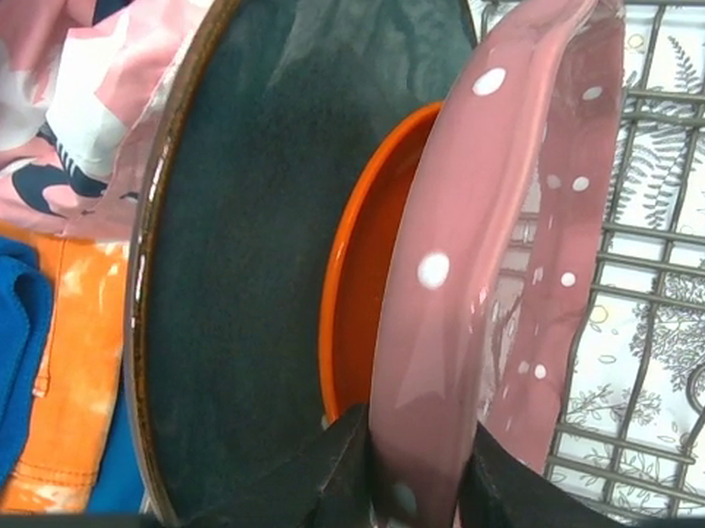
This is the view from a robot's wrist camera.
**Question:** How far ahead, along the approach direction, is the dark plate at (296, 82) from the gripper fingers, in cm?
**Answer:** Approximately 4.8 centimeters

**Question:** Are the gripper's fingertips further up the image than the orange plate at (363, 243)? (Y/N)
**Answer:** N

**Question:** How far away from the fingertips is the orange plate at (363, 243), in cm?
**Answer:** Approximately 5.6 centimeters

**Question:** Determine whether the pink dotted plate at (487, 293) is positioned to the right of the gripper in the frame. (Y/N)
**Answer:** Y

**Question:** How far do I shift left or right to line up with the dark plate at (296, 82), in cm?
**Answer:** Left by 2.6 centimeters

